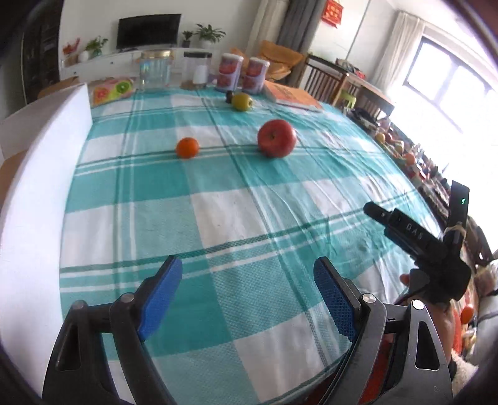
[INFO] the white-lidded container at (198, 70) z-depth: 0.424 metres
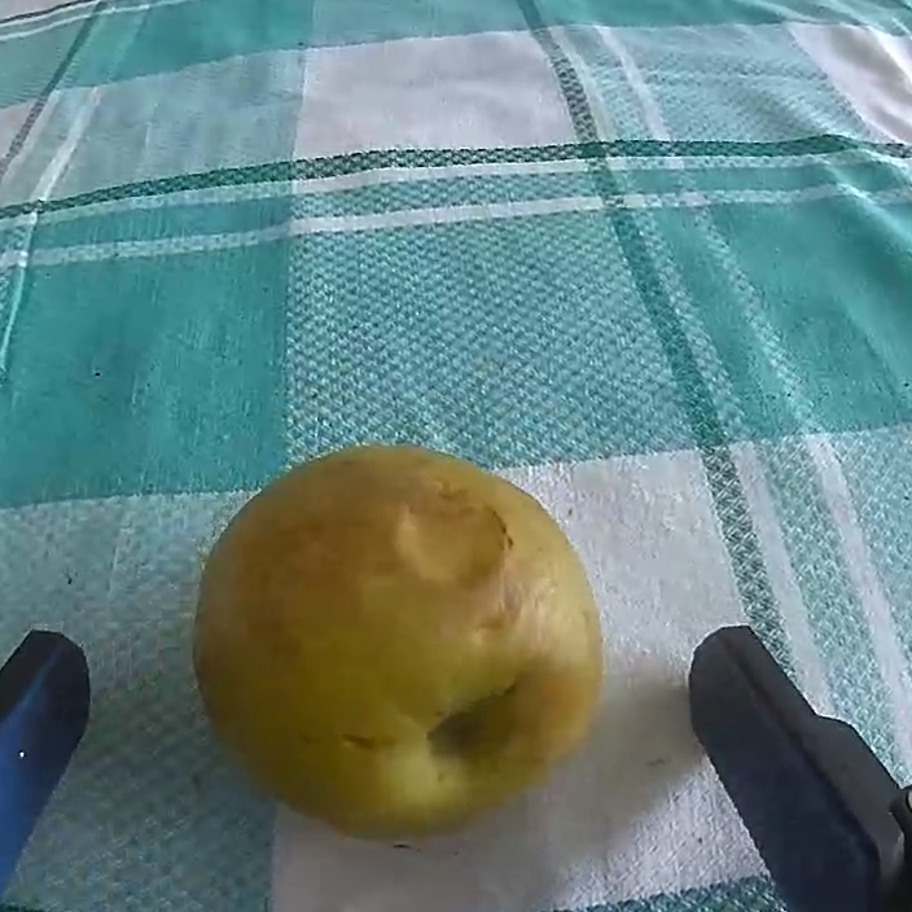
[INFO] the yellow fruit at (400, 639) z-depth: 0.076 metres
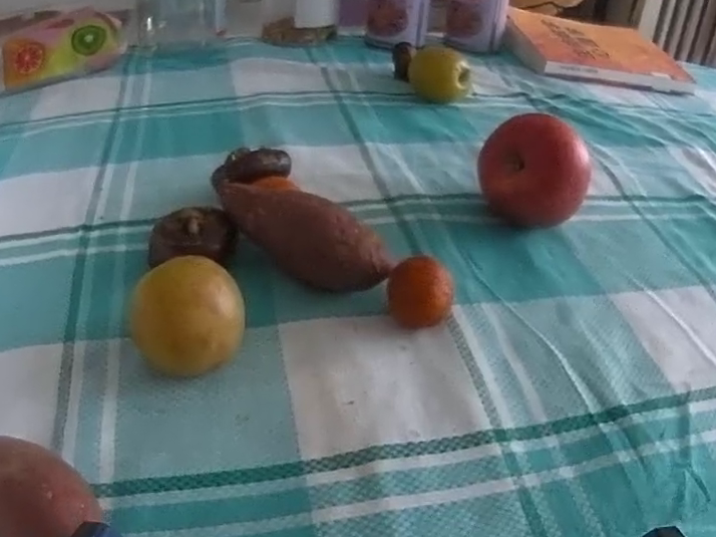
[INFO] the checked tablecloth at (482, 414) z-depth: 0.253 metres
